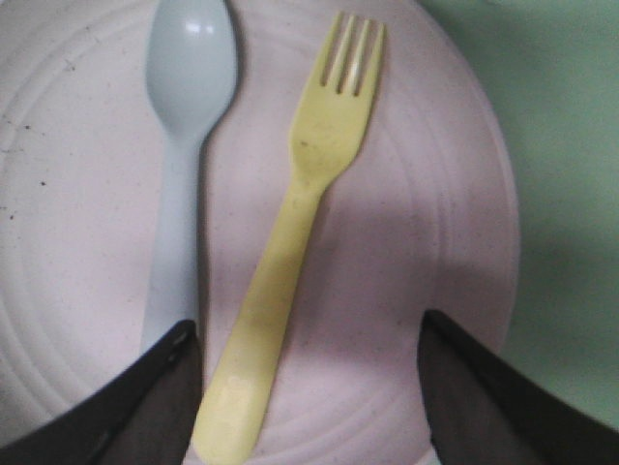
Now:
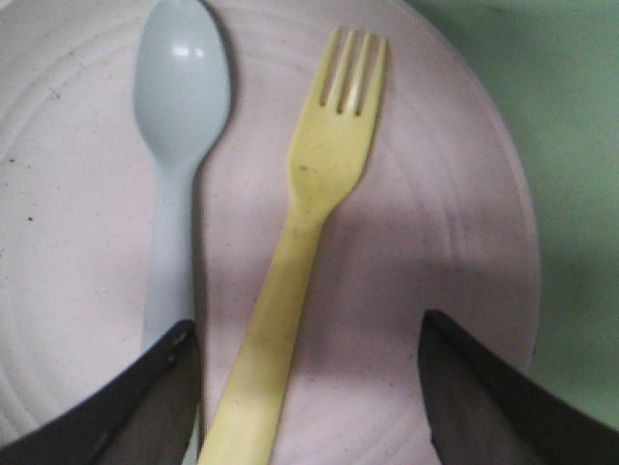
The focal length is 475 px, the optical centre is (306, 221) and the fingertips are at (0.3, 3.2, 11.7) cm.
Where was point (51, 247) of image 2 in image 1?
[62, 210]
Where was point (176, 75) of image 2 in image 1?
[187, 50]
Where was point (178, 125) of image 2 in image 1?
[187, 97]
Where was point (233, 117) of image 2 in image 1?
[239, 93]
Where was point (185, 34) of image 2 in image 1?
[197, 12]
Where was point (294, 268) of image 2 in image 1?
[292, 237]
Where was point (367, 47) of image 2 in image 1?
[366, 32]
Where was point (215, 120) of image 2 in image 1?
[222, 93]
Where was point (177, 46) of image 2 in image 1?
[189, 23]
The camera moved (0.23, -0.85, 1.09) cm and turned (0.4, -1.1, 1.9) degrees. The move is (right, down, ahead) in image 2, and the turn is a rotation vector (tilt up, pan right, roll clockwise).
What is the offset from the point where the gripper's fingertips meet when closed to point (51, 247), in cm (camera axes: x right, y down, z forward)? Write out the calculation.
Match in image 1: (62, 210)
Lens distortion: small
Without the rotation = (62, 210) rotated by (-0.4, 1.1, -1.9) degrees = (73, 221)
Disparity in y = 221 - 247 = -26 px
Pixels from centre = 221 - 221 = 0 px
Depth = (focal length × move down - pixels from centre × move ahead) / disparity = (475 × (-0.85) - 0 × 1.09) / (-26) = (-403.75 - 0) / (-26) = -403.75 / (-26) = 15.5 cm
Right of the camera = (x - centre x) × depth / focal length = (51 - 306) × 15.5 / 475 = -8.3 cm
Down from the camera = (y - centre y) × depth / focal length = (247 - 221) × 15.5 / 475 = 0.8 cm
From the fingertips = (right, down, depth) - fingertips = (-8.3, 0.8, 15.5) - (0.3, 3.2, 11.7) = (-8.6, -2.4, 3.8) cm
If I closed now, would that point be between the fingertips? no
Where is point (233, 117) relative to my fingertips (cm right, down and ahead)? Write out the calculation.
Match in image 1: (239, 93)
Lens distortion: small
Without the rotation = (239, 93) rotated by (-0.4, 1.1, -1.9) degrees = (244, 99)
Disparity in y = 99 - 117 = -18 px
Pixels from centre = 99 - 221 = -122 px
Depth = (focal length × move down - pixels from centre × move ahead) / disparity = (475 × (-0.85) - (-122) × 1.09) / (-18) = (-403.75 - (-132.98)) / (-18) = -270.77 / (-18) = 15.0 cm
Right of the camera = (x - centre x) × depth / focal length = (233 - 306) × 15.0 / 475 = -2.3 cm
Down from the camera = (y - centre y) × depth / focal length = (117 - 221) × 15.0 / 475 = -3.3 cm
From the fingertips = (right, down, depth) - fingertips = (-2.3, -3.3, 15.0) - (0.3, 3.2, 11.7) = (-2.6, -6.5, 3.3) cm
If I closed now, would that point be between the fingertips? no
